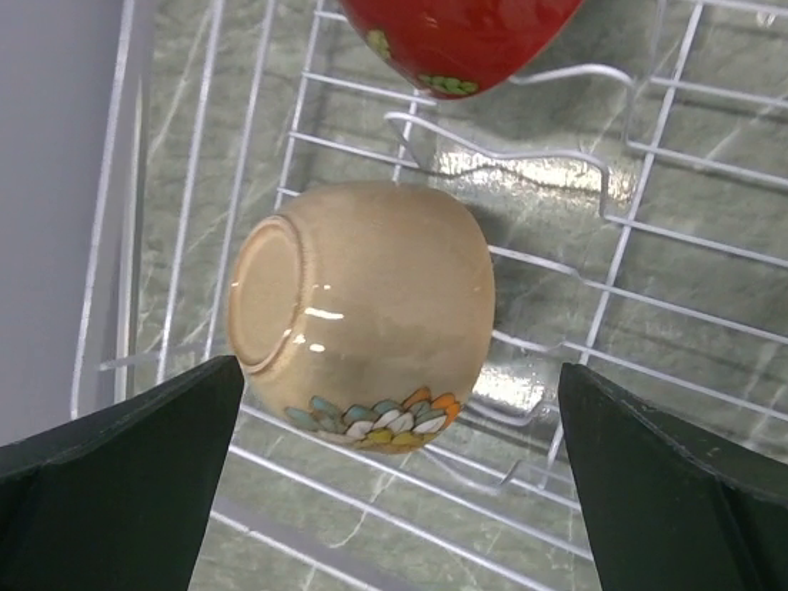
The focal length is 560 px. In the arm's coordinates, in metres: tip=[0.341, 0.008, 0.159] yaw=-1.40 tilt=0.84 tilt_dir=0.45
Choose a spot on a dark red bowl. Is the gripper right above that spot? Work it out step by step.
Dark red bowl: at (457, 17)
Where the gripper would land: (439, 349)
Offset right in the picture ≈ 0.005 m
Offset up in the picture ≈ 0.107 m
Picture right, in the arm's axes = (cos(yaw), sin(yaw)) = (cos(-1.40), sin(-1.40)) = (0.170, -0.985)
Picture up, in the arm's axes = (-sin(yaw), cos(yaw)) = (0.985, 0.170)
Move = offset right × picture right + offset up × picture up = 0.005 × (0.170, -0.985) + 0.107 × (0.985, 0.170) = (0.106, 0.013) m
Target = tip + move = (0.341, 0.008) + (0.106, 0.013) = (0.447, 0.021) m
Distance to move = √(0.106² + 0.013²) = 0.107 m
Lined up (within 0.02 m)? 0.107 ≥ 0.02, so no
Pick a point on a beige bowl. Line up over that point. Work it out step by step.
Beige bowl: at (366, 310)
Where the gripper would land: (439, 349)
Offset right in the picture ≈ -0.022 m
Offset up in the picture ≈ 0.014 m
Picture right, in the arm's axes = (cos(yaw), sin(yaw)) = (cos(-1.40), sin(-1.40)) = (0.170, -0.985)
Picture up, in the arm's axes = (-sin(yaw), cos(yaw)) = (0.985, 0.170)
Move = offset right × picture right + offset up × picture up = -0.022 × (0.170, -0.985) + 0.014 × (0.985, 0.170) = (0.010, 0.024) m
Target = tip + move = (0.341, 0.008) + (0.010, 0.024) = (0.351, 0.032) m
Distance to move = √(0.010² + 0.024²) = 0.026 m
Already lined up (within 0.02 m)? 0.026 ≥ 0.02, so no
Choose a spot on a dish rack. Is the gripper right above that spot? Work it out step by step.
Dish rack: at (651, 146)
Where the gripper would land: (439, 349)
Offset right in the picture ≈ 0.072 m
Offset up in the picture ≈ 0.082 m
Picture right, in the arm's axes = (cos(yaw), sin(yaw)) = (cos(-1.40), sin(-1.40)) = (0.170, -0.985)
Picture up, in the arm's axes = (-sin(yaw), cos(yaw)) = (0.985, 0.170)
Move = offset right × picture right + offset up × picture up = 0.072 × (0.170, -0.985) + 0.082 × (0.985, 0.170) = (0.093, -0.057) m
Target = tip + move = (0.341, 0.008) + (0.093, -0.057) = (0.434, -0.049) m
Distance to move = √(0.093² + (-0.057)²) = 0.109 m
Lined up (within 0.02 m)? 0.109 ≥ 0.02, so no
